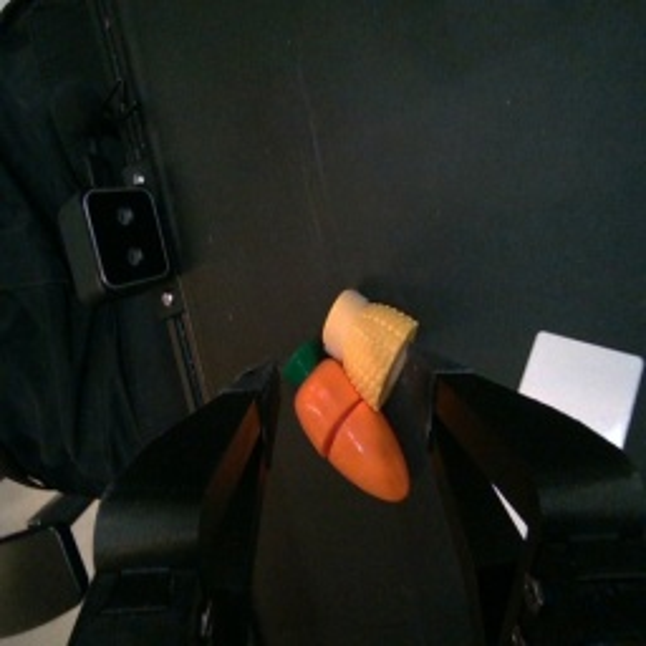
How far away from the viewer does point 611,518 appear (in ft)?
0.201

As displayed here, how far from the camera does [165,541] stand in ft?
0.196

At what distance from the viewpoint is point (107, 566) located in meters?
0.061

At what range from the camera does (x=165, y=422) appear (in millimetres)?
379

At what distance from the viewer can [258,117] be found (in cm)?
21.6

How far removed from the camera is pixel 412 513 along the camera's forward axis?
233 millimetres

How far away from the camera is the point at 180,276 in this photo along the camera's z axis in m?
0.242

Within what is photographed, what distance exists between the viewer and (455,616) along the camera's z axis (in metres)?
0.234

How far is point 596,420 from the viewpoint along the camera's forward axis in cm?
18.6
